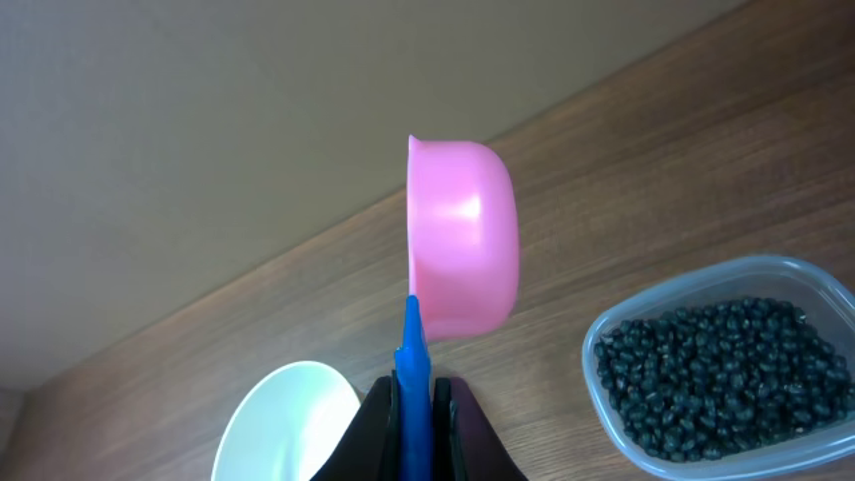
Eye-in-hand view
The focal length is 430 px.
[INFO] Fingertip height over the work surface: 0.310 m
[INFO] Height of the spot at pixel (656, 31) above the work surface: 0.026 m
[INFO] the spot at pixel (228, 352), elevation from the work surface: 0.000 m
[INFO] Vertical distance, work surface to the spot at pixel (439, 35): 0.160 m
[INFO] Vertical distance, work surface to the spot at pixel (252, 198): 0.108 m
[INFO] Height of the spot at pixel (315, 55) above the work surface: 0.213 m
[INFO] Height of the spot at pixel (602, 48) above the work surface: 0.042 m
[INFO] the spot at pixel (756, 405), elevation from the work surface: 0.042 m
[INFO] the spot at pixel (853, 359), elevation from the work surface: 0.044 m
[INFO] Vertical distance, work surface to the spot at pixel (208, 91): 0.244 m
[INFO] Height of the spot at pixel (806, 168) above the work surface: 0.000 m
